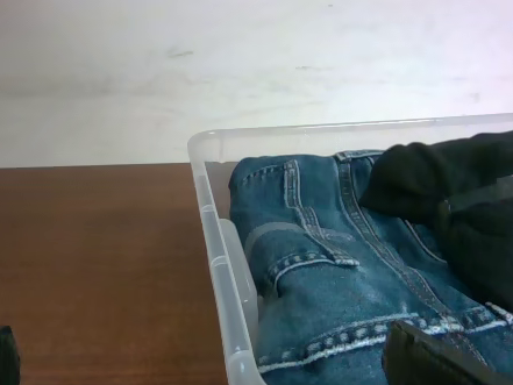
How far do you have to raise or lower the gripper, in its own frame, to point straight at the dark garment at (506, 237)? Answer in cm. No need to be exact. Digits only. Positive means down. 4
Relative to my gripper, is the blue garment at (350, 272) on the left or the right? right
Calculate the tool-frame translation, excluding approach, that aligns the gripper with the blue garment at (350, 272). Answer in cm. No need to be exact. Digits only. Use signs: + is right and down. 8, 5
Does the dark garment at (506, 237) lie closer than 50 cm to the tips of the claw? Yes
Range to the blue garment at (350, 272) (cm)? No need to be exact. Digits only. 21
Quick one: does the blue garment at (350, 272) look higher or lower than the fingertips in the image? Higher
